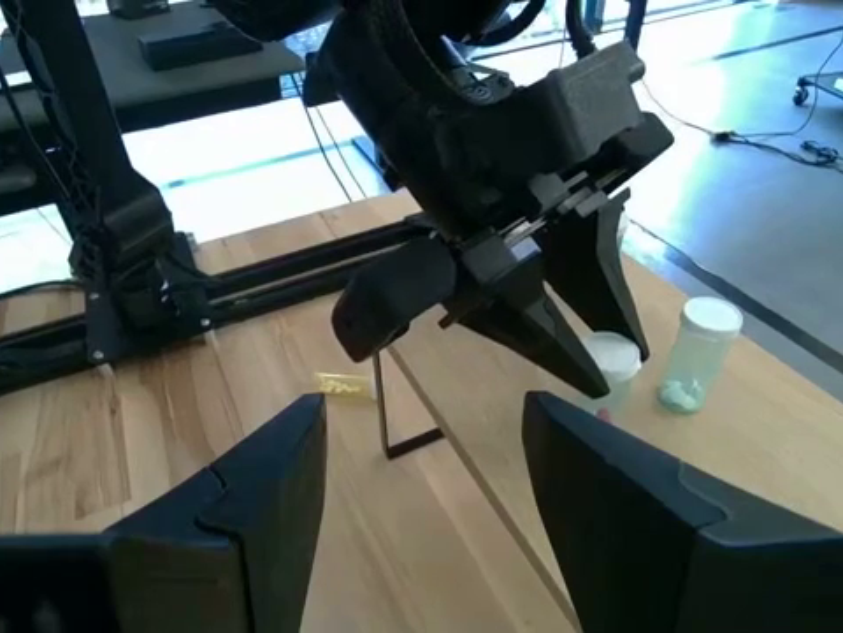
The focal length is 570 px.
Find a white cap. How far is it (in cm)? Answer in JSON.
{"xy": [710, 315], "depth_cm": 27.5}
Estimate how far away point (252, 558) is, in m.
0.062
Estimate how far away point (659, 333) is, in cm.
35.7
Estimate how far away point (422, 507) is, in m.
0.436
